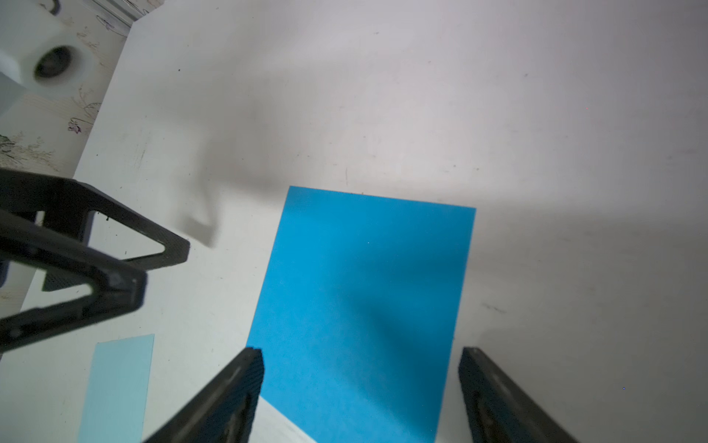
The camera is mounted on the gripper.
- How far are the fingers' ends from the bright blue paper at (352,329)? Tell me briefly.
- About 30 mm.
